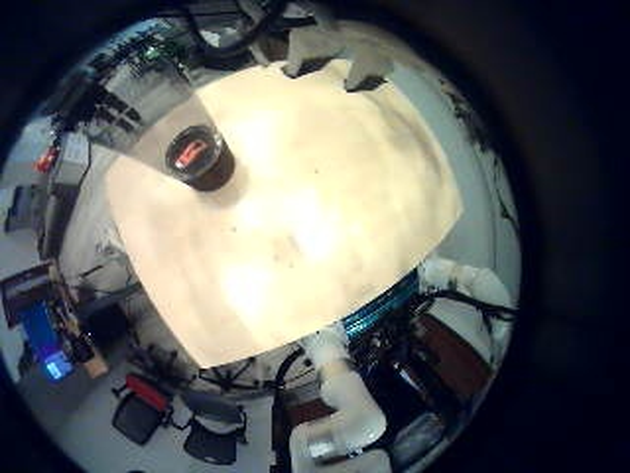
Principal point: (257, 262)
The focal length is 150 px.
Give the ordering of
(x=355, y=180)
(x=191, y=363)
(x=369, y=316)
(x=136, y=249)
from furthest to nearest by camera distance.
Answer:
1. (x=191, y=363)
2. (x=369, y=316)
3. (x=136, y=249)
4. (x=355, y=180)

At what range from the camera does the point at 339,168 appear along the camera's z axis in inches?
10.41

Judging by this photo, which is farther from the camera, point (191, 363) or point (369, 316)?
point (191, 363)

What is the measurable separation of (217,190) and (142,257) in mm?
276

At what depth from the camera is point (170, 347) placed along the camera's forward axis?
4.464 feet

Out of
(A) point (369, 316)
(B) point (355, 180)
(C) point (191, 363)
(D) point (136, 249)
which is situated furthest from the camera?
(C) point (191, 363)

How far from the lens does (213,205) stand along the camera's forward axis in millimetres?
305

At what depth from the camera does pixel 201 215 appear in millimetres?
312

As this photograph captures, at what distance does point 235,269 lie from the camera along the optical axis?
32.6cm

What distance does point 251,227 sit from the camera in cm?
30.7

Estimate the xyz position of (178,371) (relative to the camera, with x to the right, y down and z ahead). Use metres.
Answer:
(-0.977, 1.363, 1.418)

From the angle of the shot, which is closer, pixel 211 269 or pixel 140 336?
pixel 211 269

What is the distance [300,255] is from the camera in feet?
1.009

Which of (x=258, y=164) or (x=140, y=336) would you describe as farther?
(x=140, y=336)

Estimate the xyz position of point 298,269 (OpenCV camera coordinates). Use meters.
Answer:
(0.090, 0.015, 0.313)

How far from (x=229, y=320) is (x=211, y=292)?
3.28 inches

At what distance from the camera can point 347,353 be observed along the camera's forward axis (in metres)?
0.295

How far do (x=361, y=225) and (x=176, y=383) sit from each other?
2317 millimetres

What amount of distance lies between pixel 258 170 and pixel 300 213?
0.129 metres

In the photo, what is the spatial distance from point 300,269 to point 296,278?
24mm

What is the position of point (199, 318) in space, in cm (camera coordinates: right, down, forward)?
(-15.0, 14.9, 35.9)

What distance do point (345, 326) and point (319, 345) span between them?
0.407 feet

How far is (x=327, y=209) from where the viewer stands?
0.285 m
